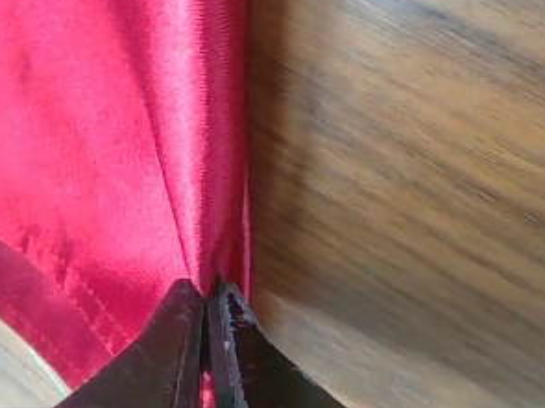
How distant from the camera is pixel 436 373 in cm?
14.1

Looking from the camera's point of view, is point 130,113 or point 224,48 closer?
point 224,48

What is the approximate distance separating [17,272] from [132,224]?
6.1 cm

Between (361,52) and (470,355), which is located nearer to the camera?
(361,52)

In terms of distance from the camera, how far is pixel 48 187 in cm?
17.6

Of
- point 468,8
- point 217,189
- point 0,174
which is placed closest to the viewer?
point 468,8

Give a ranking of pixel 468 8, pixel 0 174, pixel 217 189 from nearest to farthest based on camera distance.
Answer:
1. pixel 468 8
2. pixel 217 189
3. pixel 0 174

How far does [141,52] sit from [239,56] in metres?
0.022

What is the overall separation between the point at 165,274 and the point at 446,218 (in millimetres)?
72

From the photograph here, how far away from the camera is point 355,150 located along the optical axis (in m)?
0.121

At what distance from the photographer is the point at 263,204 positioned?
0.460 feet

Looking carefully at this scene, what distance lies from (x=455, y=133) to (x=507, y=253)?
0.071 ft

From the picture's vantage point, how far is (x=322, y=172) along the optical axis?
12.8cm

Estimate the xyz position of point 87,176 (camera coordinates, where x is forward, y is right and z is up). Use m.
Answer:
(0.164, -0.042, 0.006)

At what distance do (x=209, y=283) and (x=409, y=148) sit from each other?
0.151ft

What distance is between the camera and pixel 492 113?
105 mm

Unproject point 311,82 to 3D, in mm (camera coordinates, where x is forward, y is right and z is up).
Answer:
(118, 6, 20)

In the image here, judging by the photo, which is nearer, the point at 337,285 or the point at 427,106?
the point at 427,106

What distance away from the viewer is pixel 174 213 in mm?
144

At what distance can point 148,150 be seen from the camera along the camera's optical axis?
14.8cm

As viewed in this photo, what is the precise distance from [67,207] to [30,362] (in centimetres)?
10.0

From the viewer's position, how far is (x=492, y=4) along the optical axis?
9.6 centimetres

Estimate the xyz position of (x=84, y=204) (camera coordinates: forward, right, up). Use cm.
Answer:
(17.1, -4.5, 0.0)
